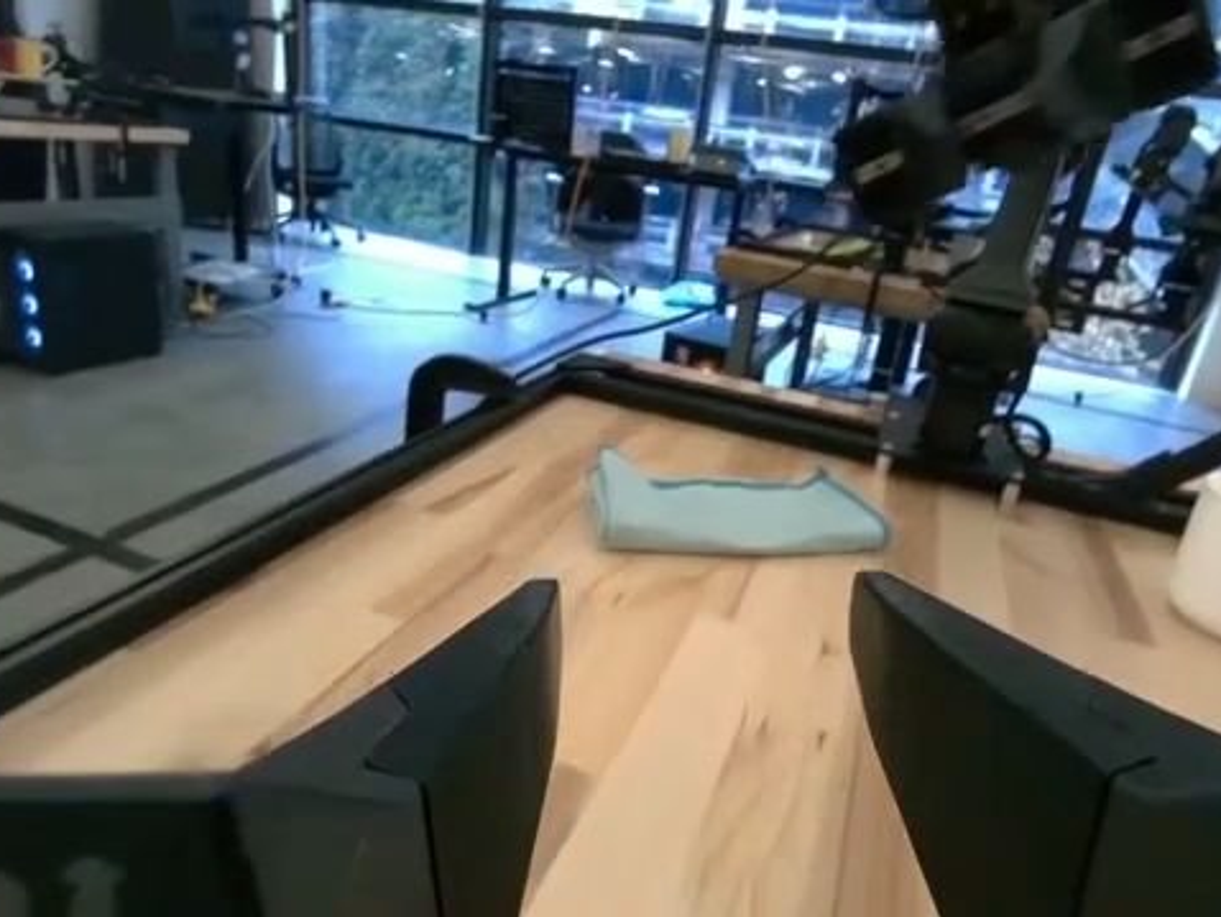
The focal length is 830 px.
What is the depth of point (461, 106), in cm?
446.1
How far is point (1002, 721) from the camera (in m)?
0.070
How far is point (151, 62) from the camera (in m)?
3.282
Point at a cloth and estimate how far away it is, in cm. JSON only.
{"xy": [660, 514], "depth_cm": 54.7}
